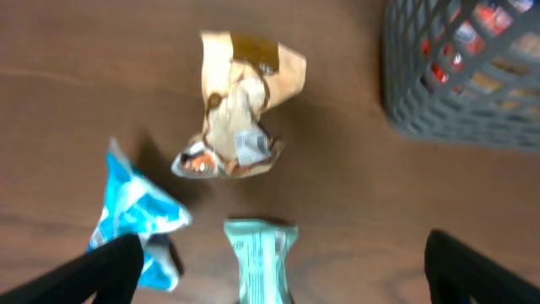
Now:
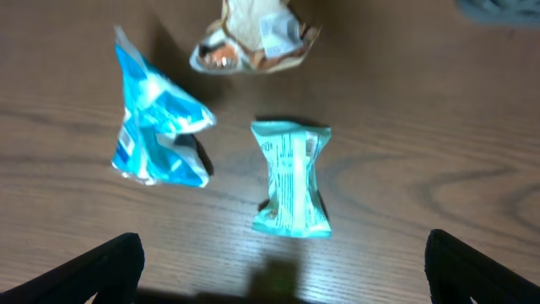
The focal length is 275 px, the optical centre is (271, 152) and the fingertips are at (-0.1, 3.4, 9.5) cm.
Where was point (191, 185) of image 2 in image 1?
[160, 287]
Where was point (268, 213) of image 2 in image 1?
out of view
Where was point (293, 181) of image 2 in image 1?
[264, 281]
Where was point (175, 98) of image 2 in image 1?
[154, 199]
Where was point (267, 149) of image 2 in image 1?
[238, 248]
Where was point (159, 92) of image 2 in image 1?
[141, 193]
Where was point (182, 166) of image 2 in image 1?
[153, 267]
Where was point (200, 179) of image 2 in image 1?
[169, 281]
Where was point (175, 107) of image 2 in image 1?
[154, 208]
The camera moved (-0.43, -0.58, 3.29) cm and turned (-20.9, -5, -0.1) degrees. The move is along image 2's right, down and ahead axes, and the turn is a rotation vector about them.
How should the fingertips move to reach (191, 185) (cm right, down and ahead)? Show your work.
Match in image 1: (160, 287)
Lens distortion: small, but the shift is too small to rely on once the turn is undone
Estimated depth ≈ 29.0 cm
Right of the camera = (x - centre x) × depth / focal length = (191 - 271) × 29.0 / 275 = -8.4 cm
Down from the camera = (y - centre y) × depth / focal length = (185 - 152) × 29.0 / 275 = 3.5 cm
From the fingertips = (right, down, depth) - fingertips = (-8.4, 3.5, 29.0) - (-0.1, 3.4, 9.5) = (-8.3, 0.1, 19.5) cm
Between the fingers? no
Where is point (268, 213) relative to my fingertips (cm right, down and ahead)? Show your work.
Match in image 1: out of view, so can't triangulate
Estimated depth ≈ 29.2 cm
Right of the camera = (x - centre x) × depth / focal length = (268 - 271) × 29.2 / 275 = -0.3 cm
Down from the camera = (y - centre y) × depth / focal length = (213 - 152) × 29.2 / 275 = 6.5 cm
From the fingertips = (right, down, depth) - fingertips = (-0.3, 6.5, 29.2) - (-0.1, 3.4, 9.5) = (-0.2, 3.1, 19.7) cm
Between the fingers? no
